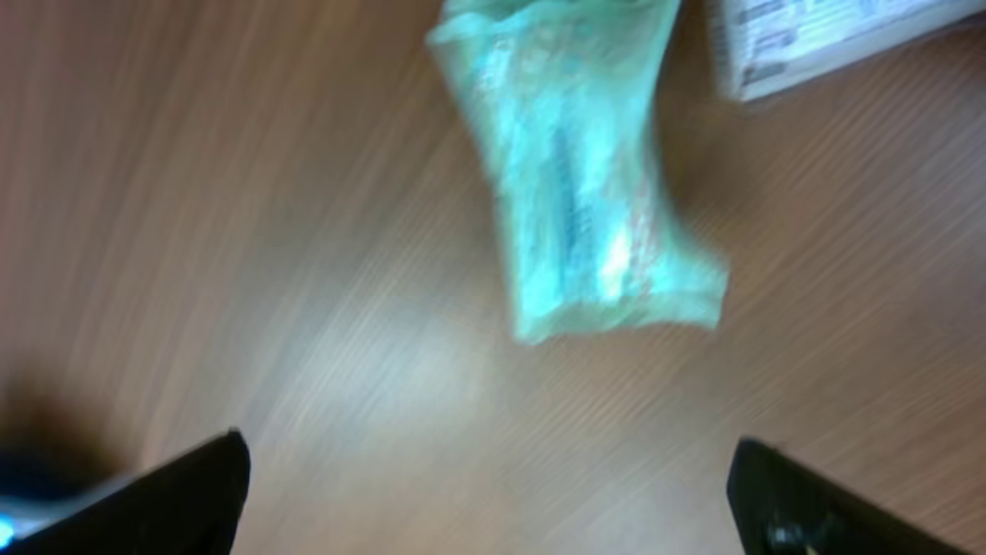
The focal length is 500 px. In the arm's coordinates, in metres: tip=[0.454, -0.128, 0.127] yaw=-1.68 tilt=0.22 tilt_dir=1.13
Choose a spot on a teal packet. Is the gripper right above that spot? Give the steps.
Teal packet: pixel (549, 62)
Where the gripper would land: (547, 272)
Error right in the image ≈ -0.002 m
Error up in the image ≈ 0.074 m
Image right, in the arm's axes = (cos(yaw), sin(yaw)) = (cos(-1.68), sin(-1.68)) = (-0.109, -0.994)
Image up, in the arm's axes = (-sin(yaw), cos(yaw)) = (0.994, -0.109)
Move = error right · image right + error up · image up = -0.002 · (-0.109, -0.994) + 0.074 · (0.994, -0.109) = (0.074, -0.006) m
Target = tip + move = (0.454, -0.128) + (0.074, -0.006) = (0.528, -0.134) m
Distance to move = √(0.074² + (-0.006)²) = 0.074 m
Lined up (within 0.02 m)? 0.074 ≥ 0.02, so no
